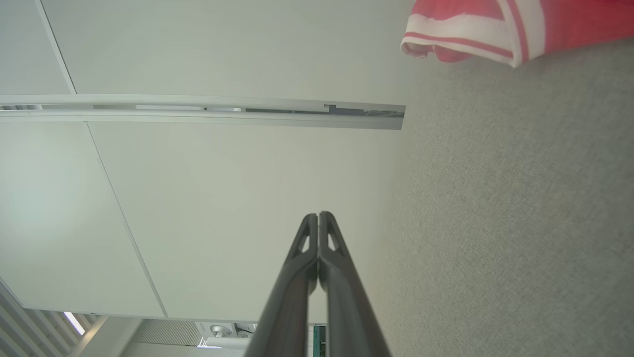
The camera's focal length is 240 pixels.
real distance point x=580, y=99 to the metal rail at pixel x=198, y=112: 81.8 centimetres
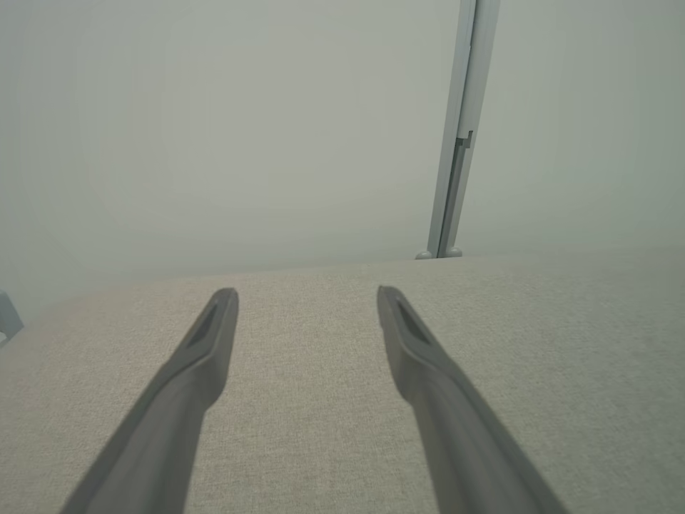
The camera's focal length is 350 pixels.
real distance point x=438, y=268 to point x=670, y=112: 76.4 centimetres
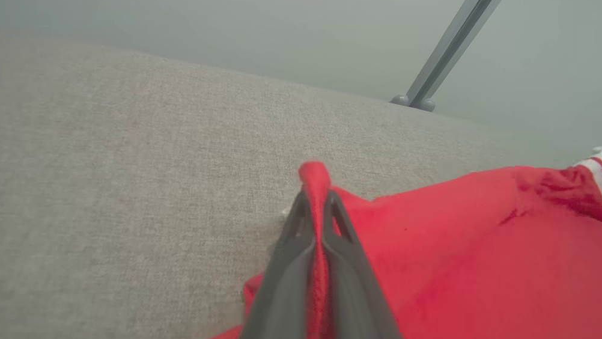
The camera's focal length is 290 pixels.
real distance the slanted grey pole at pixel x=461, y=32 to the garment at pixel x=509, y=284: 54.9 centimetres
